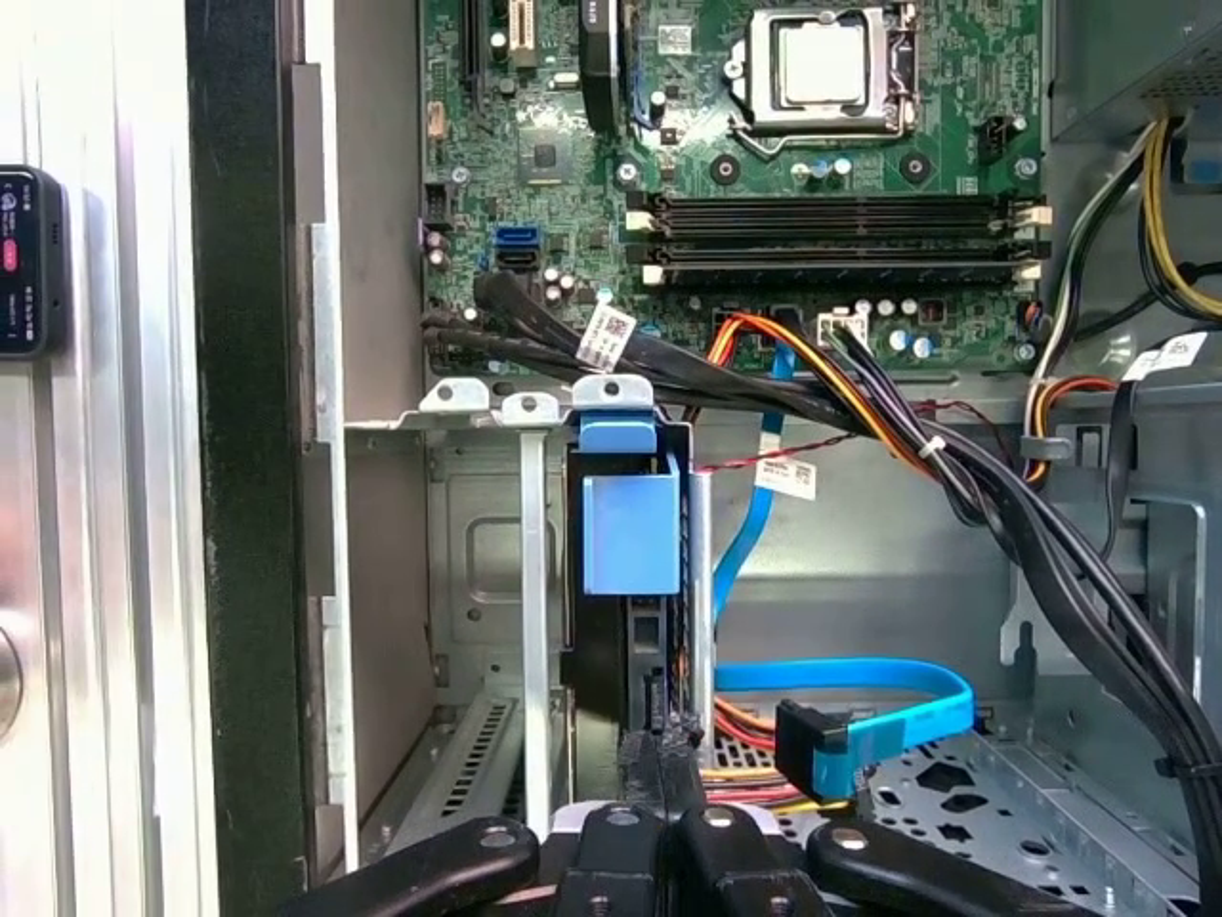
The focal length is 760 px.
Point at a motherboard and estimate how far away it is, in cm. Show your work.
Position in the image: (684, 163)
Endpoints: (424, 186), (1041, 186)
Size in pixels = 1041 − 424 = 617 px
Actual size ≈ 24.1 cm
Distance from the camera = focal length × actual size ÷ size in pixels = 760 × 24.1 ÷ 617 = 29.7 cm
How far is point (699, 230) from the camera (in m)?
0.289
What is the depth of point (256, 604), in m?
0.149
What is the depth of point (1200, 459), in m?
0.215
